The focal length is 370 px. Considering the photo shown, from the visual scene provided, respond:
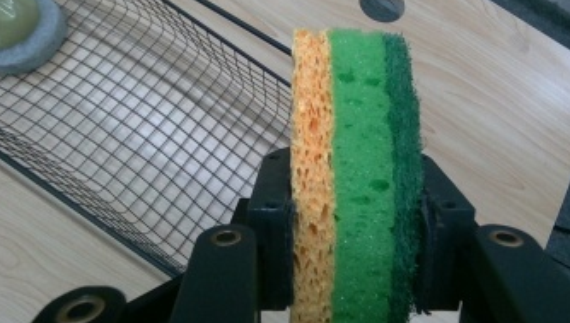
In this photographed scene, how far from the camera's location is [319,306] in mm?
77

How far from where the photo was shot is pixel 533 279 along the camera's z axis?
0.06 m

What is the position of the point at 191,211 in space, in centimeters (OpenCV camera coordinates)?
(-7.3, 3.9, 30.0)

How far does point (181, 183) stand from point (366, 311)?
0.25 m

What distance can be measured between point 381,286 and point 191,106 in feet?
0.92

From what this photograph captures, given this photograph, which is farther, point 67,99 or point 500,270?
point 67,99

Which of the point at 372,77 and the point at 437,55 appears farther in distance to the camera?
the point at 437,55

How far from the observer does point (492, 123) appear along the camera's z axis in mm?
344

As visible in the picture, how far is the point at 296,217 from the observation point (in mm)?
80

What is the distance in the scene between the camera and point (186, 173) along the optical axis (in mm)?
309

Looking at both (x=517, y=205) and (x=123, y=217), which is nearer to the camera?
(x=123, y=217)

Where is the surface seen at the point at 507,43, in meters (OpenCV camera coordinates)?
(0.237, -0.125, 0.373)

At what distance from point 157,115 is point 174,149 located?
0.04 meters

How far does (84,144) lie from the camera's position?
31.3 cm

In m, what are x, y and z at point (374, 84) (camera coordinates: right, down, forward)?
(0.020, -0.017, 0.081)

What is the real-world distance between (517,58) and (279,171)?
38.4 centimetres

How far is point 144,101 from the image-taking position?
1.068 ft

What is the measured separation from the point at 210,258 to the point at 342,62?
5.0 centimetres

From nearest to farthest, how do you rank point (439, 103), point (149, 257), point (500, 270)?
point (500, 270), point (149, 257), point (439, 103)

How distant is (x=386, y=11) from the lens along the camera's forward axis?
386mm

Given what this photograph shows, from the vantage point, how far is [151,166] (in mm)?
310

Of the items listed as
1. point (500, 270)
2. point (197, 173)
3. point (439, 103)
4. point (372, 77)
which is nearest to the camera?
point (500, 270)

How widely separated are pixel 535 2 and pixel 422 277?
1.45 metres
